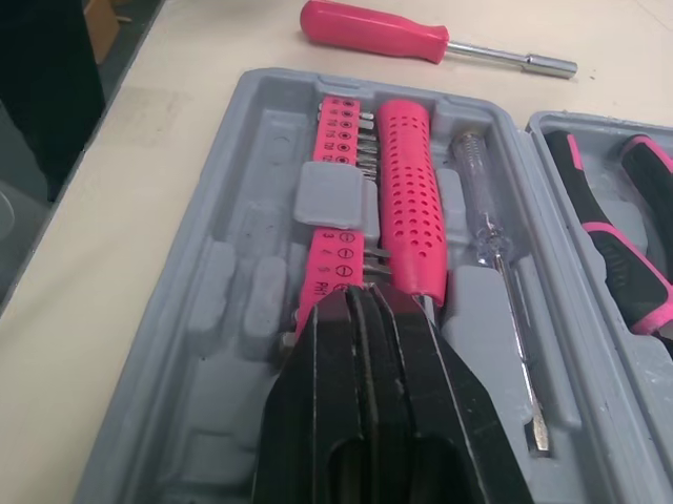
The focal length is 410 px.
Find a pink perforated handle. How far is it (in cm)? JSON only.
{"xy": [405, 189], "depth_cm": 14.5}
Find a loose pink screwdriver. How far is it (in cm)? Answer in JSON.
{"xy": [421, 43], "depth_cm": 24.1}
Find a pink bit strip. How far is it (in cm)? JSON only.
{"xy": [337, 258], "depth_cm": 12.5}
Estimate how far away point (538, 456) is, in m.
0.100
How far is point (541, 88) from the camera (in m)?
0.244
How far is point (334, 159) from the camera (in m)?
0.154
